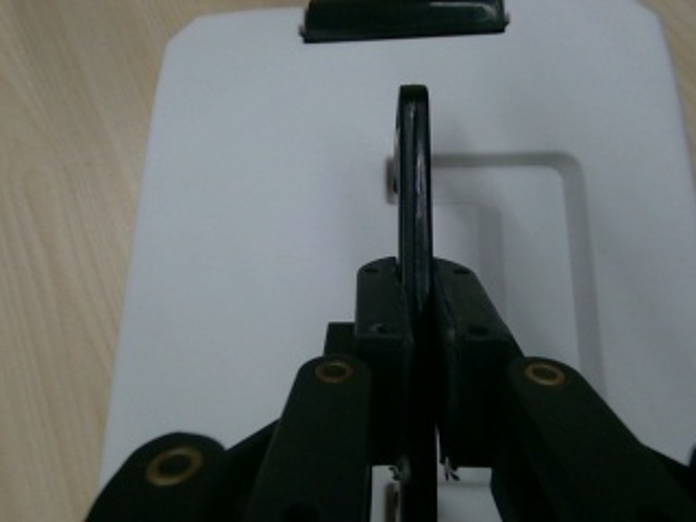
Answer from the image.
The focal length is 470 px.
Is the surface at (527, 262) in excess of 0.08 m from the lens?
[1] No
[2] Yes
[2]
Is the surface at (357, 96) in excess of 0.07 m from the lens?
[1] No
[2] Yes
[2]
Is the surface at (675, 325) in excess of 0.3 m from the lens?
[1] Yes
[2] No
[2]
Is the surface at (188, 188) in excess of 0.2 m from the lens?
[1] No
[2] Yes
[1]
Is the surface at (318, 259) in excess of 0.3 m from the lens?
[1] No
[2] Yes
[1]
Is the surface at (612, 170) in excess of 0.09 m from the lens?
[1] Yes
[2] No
[1]
